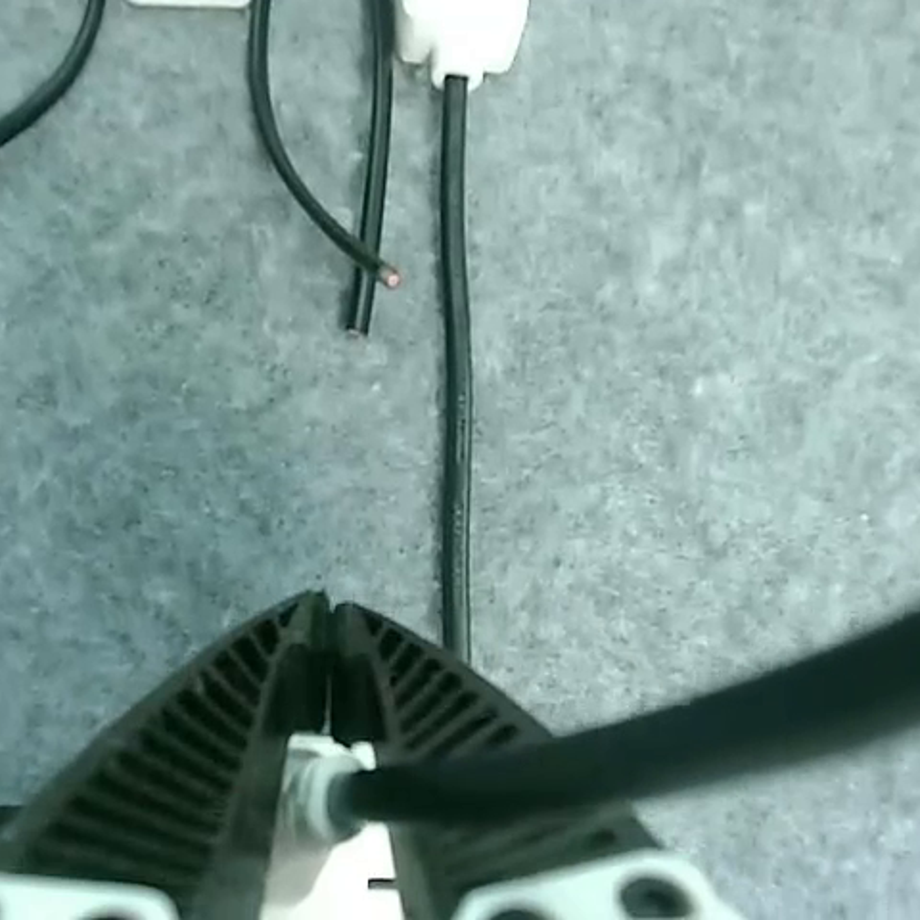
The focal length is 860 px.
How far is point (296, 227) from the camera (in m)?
0.183
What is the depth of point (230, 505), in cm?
16.6
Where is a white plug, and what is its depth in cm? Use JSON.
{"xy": [466, 39], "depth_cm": 18.9}
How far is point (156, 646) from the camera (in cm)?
15.8
